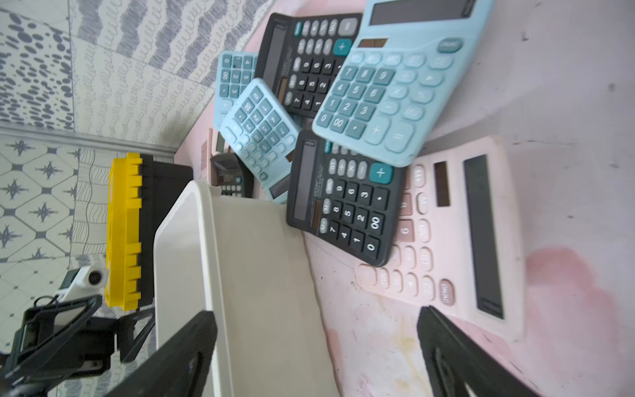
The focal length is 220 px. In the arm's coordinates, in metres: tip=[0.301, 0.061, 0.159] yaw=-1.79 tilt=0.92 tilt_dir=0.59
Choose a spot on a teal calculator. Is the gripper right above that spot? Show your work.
Teal calculator: pixel (236, 62)
Where the gripper would land: (423, 272)
Error right in the picture ≈ -0.245 m
Error up in the picture ≈ 0.270 m
Picture right, in the arm's axes = (cos(yaw), sin(yaw)) = (cos(-1.79), sin(-1.79)) = (-0.217, -0.976)
Picture up, in the arm's axes = (-sin(yaw), cos(yaw)) = (0.976, -0.217)
Move = error right · picture right + error up · picture up = -0.245 · (-0.217, -0.976) + 0.270 · (0.976, -0.217) = (0.317, 0.181) m
Target = tip + move = (0.301, 0.061) + (0.317, 0.181) = (0.618, 0.242) m
Distance to move = √(0.317² + 0.181²) = 0.365 m
Lined up (within 0.02 m)? 0.365 ≥ 0.02, so no
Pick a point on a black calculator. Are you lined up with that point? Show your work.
Black calculator: pixel (347, 189)
Where the gripper would land: (423, 272)
Error right in the picture ≈ -0.068 m
Error up in the picture ≈ 0.071 m
Picture right, in the arm's axes = (cos(yaw), sin(yaw)) = (cos(-1.79), sin(-1.79)) = (-0.217, -0.976)
Picture up, in the arm's axes = (-sin(yaw), cos(yaw)) = (0.976, -0.217)
Move = error right · picture right + error up · picture up = -0.068 · (-0.217, -0.976) + 0.071 · (0.976, -0.217) = (0.084, 0.051) m
Target = tip + move = (0.301, 0.061) + (0.084, 0.051) = (0.385, 0.112) m
Distance to move = √(0.084² + 0.051²) = 0.098 m
Lined up (within 0.02 m)? 0.098 ≥ 0.02, so no
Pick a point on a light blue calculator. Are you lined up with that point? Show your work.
Light blue calculator: pixel (406, 62)
Where the gripper would land: (423, 272)
Error right in the picture ≈ 0.001 m
Error up in the picture ≈ 0.170 m
Picture right, in the arm's axes = (cos(yaw), sin(yaw)) = (cos(-1.79), sin(-1.79)) = (-0.217, -0.976)
Picture up, in the arm's axes = (-sin(yaw), cos(yaw)) = (0.976, -0.217)
Move = error right · picture right + error up · picture up = 0.001 · (-0.217, -0.976) + 0.170 · (0.976, -0.217) = (0.166, -0.038) m
Target = tip + move = (0.301, 0.061) + (0.166, -0.038) = (0.467, 0.023) m
Distance to move = √(0.166² + (-0.038)²) = 0.170 m
Lined up (within 0.02 m)? 0.170 ≥ 0.02, so no
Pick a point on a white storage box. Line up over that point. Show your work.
White storage box: pixel (232, 262)
Where the gripper would land: (423, 272)
Error right in the picture ≈ -0.144 m
Error up in the picture ≈ 0.002 m
Picture right, in the arm's axes = (cos(yaw), sin(yaw)) = (cos(-1.79), sin(-1.79)) = (-0.217, -0.976)
Picture up, in the arm's axes = (-sin(yaw), cos(yaw)) = (0.976, -0.217)
Move = error right · picture right + error up · picture up = -0.144 · (-0.217, -0.976) + 0.002 · (0.976, -0.217) = (0.033, 0.140) m
Target = tip + move = (0.301, 0.061) + (0.033, 0.140) = (0.334, 0.201) m
Distance to move = √(0.033² + 0.140²) = 0.144 m
Lined up to begin with (within 0.02 m)? 0.144 ≥ 0.02, so no
